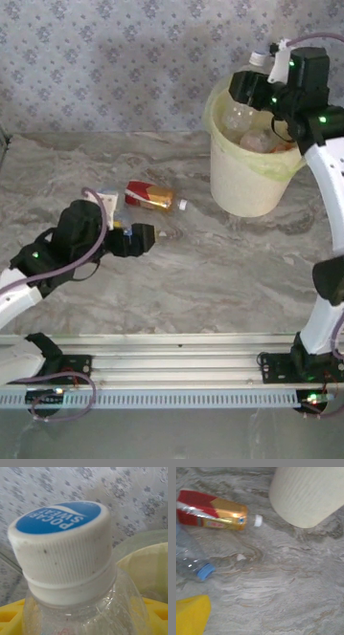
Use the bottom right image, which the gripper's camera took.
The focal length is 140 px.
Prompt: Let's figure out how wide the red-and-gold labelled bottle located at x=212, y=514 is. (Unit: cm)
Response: 6.7 centimeters

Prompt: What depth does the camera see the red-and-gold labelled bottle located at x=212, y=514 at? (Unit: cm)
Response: 28.8 centimeters

